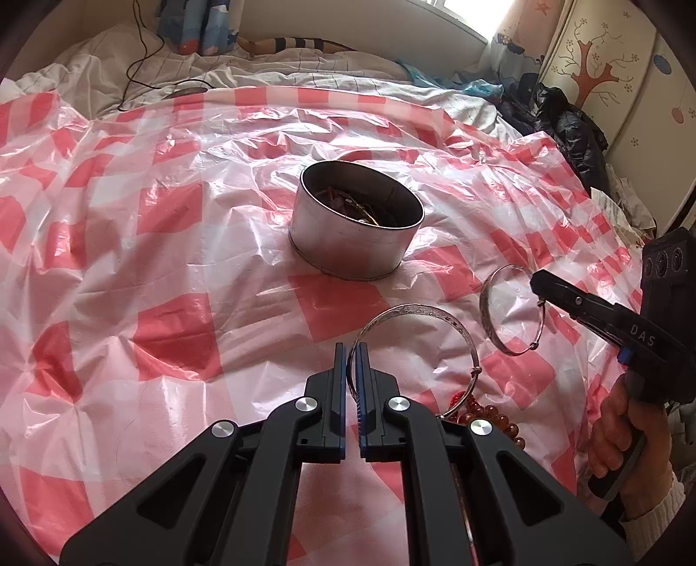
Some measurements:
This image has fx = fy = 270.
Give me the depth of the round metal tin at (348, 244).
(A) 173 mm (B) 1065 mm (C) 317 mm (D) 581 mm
(A) 173 mm
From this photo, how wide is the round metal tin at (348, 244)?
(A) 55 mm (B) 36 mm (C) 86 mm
(C) 86 mm
